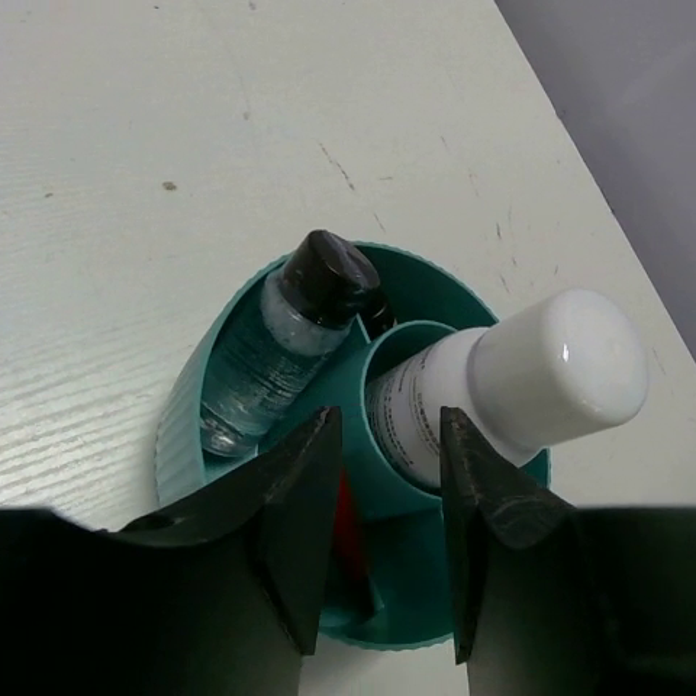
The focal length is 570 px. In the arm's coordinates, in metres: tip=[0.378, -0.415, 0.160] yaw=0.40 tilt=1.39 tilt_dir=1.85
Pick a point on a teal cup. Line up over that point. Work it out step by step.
Teal cup: pixel (174, 421)
Spot straight below the gripper: (222, 508)
Error right in the picture ≈ -0.039 m
Error up in the picture ≈ 0.012 m
Picture right, in the arm's axes = (cos(yaw), sin(yaw)) = (cos(0.40), sin(0.40)) = (0.921, 0.389)
Picture up, in the arm's axes = (-sin(yaw), cos(yaw)) = (-0.389, 0.921)
Move = error right × picture right + error up × picture up = -0.039 × (0.921, 0.389) + 0.012 × (-0.389, 0.921) = (-0.041, -0.004) m
Goal = tip + move = (0.378, -0.415) + (-0.041, -0.004) = (0.337, -0.419) m
Length of the move = √((-0.041)² + (-0.004)²) = 0.041 m
Lined up before the move (within 0.02 m)? 0.041 ≥ 0.02, so no
